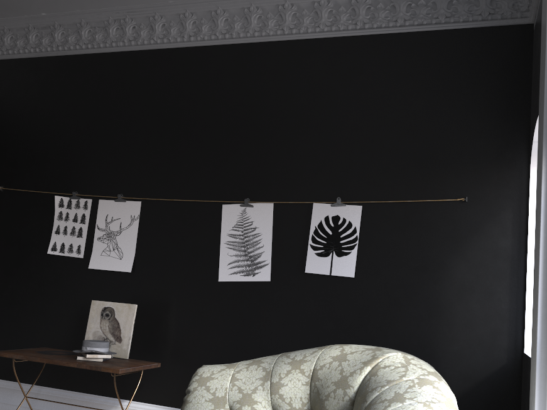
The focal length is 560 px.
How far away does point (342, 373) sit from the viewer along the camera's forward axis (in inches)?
88.9

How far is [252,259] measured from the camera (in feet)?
15.1

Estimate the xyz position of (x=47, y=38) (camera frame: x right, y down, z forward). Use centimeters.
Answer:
(-226, -167, 573)

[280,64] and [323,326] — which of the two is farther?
[280,64]

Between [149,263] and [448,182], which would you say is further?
[149,263]

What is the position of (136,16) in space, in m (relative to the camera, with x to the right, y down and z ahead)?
(-1.29, -1.77, 5.37)

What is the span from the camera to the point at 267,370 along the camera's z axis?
257cm

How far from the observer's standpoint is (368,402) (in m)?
1.96

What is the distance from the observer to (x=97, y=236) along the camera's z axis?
17.0ft

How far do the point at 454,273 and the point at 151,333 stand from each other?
258cm

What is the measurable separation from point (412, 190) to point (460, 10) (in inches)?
57.2

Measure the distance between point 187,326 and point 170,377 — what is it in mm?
448

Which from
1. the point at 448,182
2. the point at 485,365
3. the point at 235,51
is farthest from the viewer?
the point at 235,51

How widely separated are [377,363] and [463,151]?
2500 millimetres

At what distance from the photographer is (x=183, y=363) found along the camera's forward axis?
15.3ft

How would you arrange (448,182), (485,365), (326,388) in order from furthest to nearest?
(448,182), (485,365), (326,388)

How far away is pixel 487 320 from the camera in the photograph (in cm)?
392

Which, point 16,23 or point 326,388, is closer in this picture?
point 326,388

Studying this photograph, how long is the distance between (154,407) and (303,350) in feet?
8.43

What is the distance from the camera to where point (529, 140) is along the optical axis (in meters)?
4.05

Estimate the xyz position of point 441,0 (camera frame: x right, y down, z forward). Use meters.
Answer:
(1.31, -1.60, 4.39)

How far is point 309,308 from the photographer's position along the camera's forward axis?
4.38 metres

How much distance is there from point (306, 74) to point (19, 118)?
9.90ft
